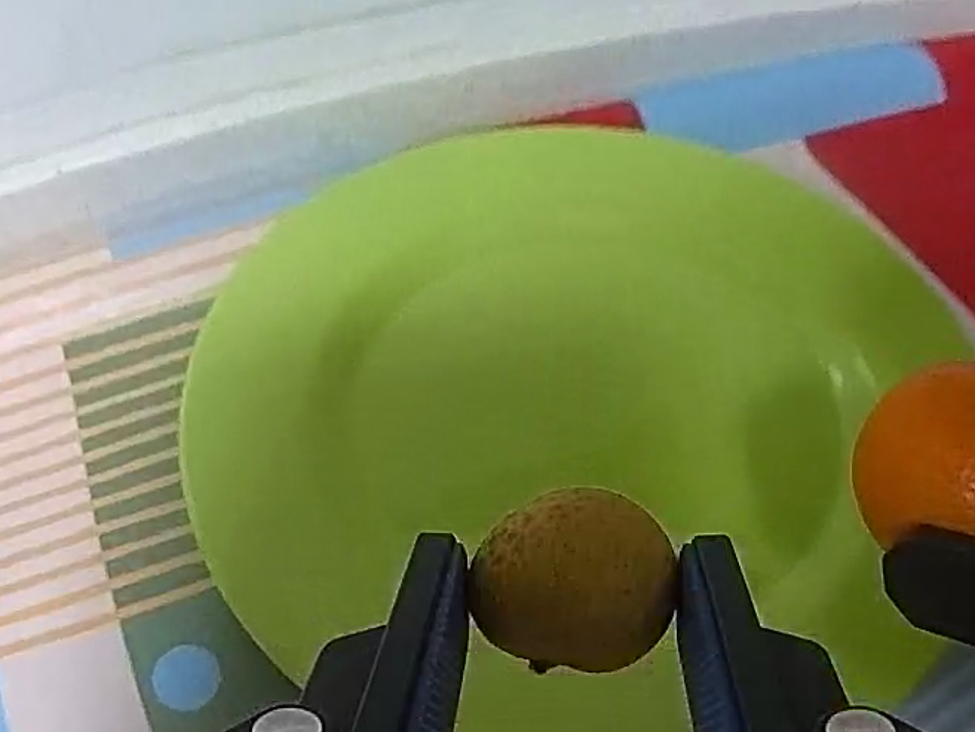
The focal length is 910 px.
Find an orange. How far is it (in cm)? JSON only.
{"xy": [965, 444], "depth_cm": 13.6}
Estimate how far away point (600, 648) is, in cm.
11.3
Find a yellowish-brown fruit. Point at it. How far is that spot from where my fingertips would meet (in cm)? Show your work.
Where the fingertips would meet: pixel (569, 566), depth ≈ 13.1 cm
Yellowish-brown fruit: pixel (569, 570), depth ≈ 11.2 cm
Ahead = object depth - fingertip depth = 11.2 - 13.1 = -1.9 cm
Right of the fingertips ≈ 0.0 cm
Down from the fingertips ≈ -0.4 cm
Distance = √(ahead² + right² + down²) = √((-1.9)² + 0.0² + (-0.4)²) = 1.9 cm
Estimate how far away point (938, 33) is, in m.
0.392
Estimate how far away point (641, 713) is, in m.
0.179
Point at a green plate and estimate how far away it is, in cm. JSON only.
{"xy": [478, 322], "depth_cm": 26.2}
